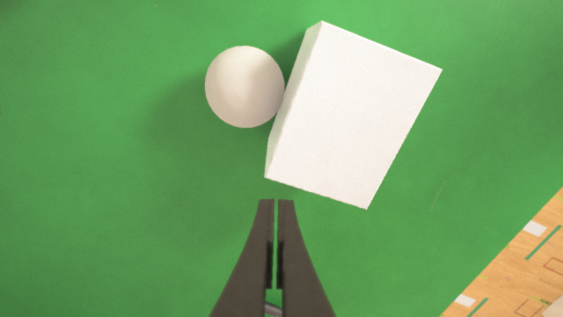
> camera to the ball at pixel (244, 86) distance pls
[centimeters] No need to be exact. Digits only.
13
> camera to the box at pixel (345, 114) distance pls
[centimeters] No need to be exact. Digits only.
12
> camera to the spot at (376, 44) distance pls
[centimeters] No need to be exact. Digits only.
11
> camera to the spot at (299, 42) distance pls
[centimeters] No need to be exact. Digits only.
16
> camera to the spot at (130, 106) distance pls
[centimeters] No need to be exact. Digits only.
18
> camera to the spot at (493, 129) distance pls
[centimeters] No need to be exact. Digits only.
18
